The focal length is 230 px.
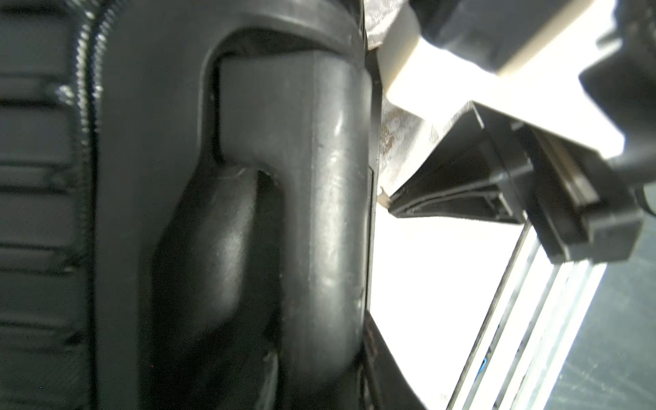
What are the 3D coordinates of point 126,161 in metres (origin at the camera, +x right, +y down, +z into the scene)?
(-0.053, -0.009, 0.061)

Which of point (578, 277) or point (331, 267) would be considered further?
point (578, 277)

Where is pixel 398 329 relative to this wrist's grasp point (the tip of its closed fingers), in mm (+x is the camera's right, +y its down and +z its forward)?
(86, 93, 172)

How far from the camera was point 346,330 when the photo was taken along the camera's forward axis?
7.0 centimetres

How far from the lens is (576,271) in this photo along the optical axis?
0.830 ft

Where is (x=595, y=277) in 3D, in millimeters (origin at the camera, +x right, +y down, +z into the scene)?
(299, 83, 253)

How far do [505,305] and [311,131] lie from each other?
31.4 centimetres

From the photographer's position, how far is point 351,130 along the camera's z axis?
67mm

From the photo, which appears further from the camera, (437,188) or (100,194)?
(437,188)

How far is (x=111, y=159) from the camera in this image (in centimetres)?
6.1

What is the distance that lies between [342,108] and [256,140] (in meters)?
0.03

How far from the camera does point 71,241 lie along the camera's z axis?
0.06 meters

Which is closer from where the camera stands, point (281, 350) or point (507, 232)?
point (281, 350)

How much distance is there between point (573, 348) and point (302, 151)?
0.38m

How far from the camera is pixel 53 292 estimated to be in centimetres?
6.3

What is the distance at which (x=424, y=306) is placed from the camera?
26.5cm

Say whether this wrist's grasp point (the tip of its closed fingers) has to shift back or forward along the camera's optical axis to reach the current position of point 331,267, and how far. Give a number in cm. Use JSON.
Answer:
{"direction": "back", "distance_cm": 2.6}

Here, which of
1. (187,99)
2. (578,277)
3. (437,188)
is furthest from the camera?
(578,277)

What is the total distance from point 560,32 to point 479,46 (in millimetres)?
19

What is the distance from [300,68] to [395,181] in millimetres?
218

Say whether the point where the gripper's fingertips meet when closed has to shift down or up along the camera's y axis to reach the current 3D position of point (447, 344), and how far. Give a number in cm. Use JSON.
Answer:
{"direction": "down", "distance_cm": 10.9}

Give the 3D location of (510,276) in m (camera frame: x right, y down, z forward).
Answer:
(0.209, 0.083, 0.257)

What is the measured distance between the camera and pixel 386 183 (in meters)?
0.26

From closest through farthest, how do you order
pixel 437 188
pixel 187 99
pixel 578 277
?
pixel 187 99 → pixel 437 188 → pixel 578 277

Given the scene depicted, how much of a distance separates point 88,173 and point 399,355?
0.31 meters

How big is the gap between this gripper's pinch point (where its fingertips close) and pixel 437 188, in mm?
108

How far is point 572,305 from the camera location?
25.4 centimetres
